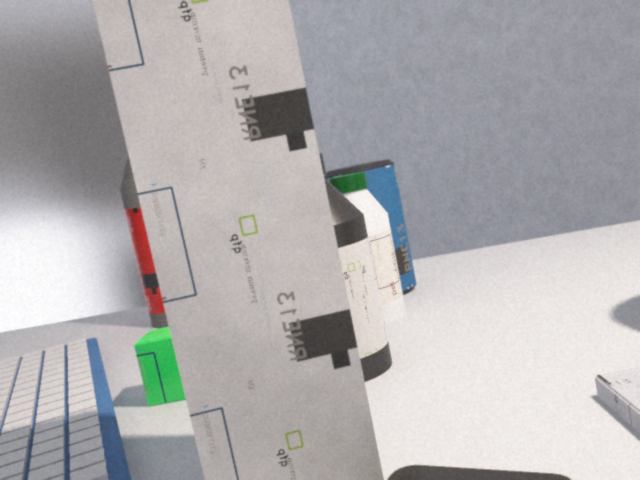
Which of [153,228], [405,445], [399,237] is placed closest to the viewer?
[153,228]

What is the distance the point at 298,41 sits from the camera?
4799 mm

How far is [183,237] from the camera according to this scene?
0.251 metres

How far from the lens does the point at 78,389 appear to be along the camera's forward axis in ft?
1.498

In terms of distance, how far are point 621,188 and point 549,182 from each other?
387 millimetres

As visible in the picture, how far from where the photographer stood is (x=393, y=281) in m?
0.535

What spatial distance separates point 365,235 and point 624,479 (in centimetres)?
20.8

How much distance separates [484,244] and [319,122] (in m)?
1.502

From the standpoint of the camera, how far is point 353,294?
40.4cm

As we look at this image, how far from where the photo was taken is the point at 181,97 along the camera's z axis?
246 mm

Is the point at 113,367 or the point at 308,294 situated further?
the point at 113,367

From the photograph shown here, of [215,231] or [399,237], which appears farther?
[399,237]

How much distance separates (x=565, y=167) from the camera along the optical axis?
3.665 m

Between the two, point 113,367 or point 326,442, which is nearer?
point 326,442

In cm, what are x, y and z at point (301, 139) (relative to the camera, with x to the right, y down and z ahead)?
(-0.7, -3.7, 25.4)

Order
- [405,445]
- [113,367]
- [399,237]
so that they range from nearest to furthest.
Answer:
[405,445]
[113,367]
[399,237]

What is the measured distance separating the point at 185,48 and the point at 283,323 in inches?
4.23

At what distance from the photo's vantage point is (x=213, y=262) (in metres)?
0.253

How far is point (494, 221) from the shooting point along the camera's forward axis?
4.041 m

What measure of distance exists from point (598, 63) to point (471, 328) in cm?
335.9

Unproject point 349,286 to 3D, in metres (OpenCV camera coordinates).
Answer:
(0.017, 0.028, 0.403)

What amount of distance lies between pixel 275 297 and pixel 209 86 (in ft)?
0.268

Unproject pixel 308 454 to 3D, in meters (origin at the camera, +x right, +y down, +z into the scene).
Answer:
(-0.004, 0.084, 0.266)
